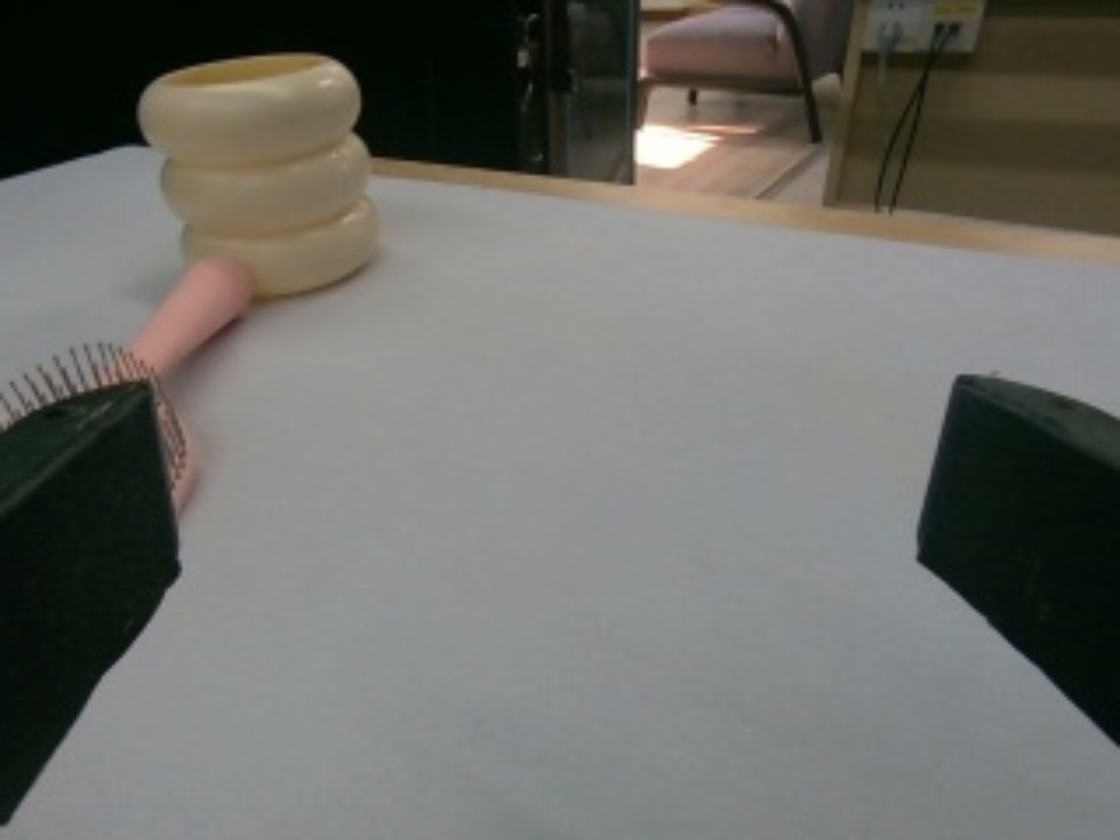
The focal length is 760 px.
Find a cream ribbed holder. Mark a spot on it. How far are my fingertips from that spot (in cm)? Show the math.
Where the fingertips would meet: at (552, 464), depth ≈ 11.2 cm
Cream ribbed holder: at (260, 169), depth ≈ 34.5 cm
Ahead = object depth - fingertip depth = 34.5 - 11.2 = 23.3 cm
Right of the fingertips ≈ -11.4 cm
Down from the fingertips ≈ -12.0 cm
Distance = √(ahead² + right² + down²) = √(23.3² + (-11.4)² + (-12.0)²) = 28.6 cm
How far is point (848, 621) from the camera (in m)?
0.179
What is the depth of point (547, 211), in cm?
45.7
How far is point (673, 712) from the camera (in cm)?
16.4
